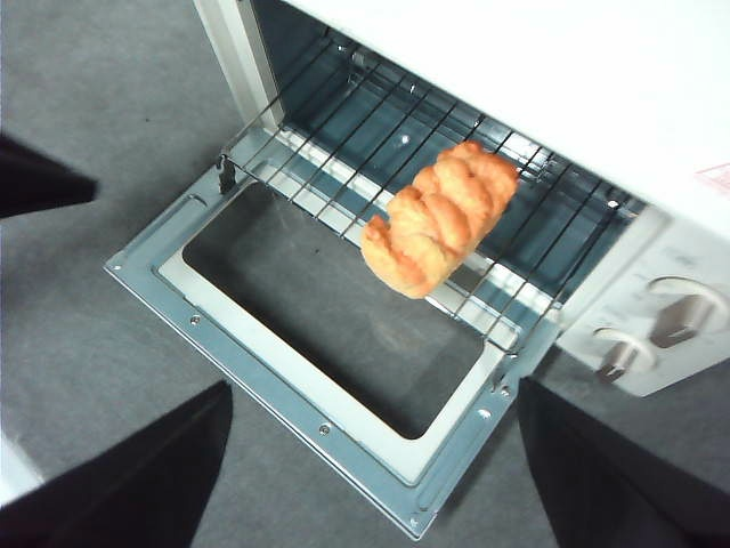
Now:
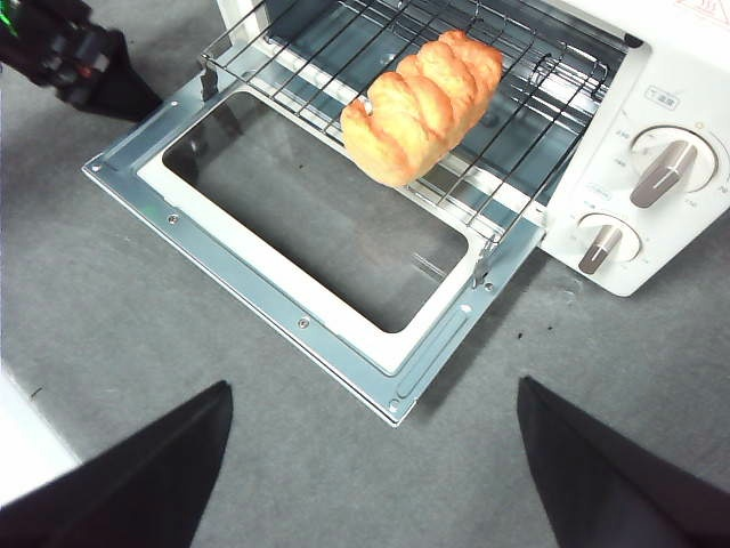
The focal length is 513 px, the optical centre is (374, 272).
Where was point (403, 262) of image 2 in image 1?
[420, 351]
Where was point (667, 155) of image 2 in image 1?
[684, 310]
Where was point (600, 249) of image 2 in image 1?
[616, 368]
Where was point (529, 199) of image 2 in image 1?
[549, 302]
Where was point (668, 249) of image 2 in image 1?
[685, 371]
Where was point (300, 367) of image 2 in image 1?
[320, 464]
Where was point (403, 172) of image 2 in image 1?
[422, 290]
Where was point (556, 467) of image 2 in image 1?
on the gripper
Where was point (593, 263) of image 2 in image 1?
[609, 377]
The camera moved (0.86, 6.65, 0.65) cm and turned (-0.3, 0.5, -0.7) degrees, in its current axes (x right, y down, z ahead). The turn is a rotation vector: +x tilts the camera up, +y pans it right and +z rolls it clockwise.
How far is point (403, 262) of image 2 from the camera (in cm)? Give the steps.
In image 1: (420, 351)
Lens distortion: small
With the camera's turn undone = (420, 351) rotated by (0.3, -0.5, 0.7) degrees = (415, 349)
Shift in y = 349 − 262 = 87 px
Pixels from centre = 349 − 272 = 77 px
Depth = (focal length × move down − pixels from centre × move ahead) / shift = (513 × 6.65 − 77 × 0.65) / 87 = (3411.45 − 50.05) / 87 = 3361.4 / 87 = 38.6 cm
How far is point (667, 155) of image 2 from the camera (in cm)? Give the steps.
In image 1: (684, 310)
Lens distortion: small
With the camera's turn undone = (684, 310) rotated by (0.3, -0.5, 0.7) degrees = (677, 311)
Shift in y = 311 − 155 = 156 px
Pixels from centre = 311 − 272 = 39 px
Depth = (focal length × move down − pixels from centre × move ahead) / shift = (513 × 6.65 − 39 × 0.65) / 156 = (3411.45 − 25.35) / 156 = 3386.1 / 156 = 21.7 cm
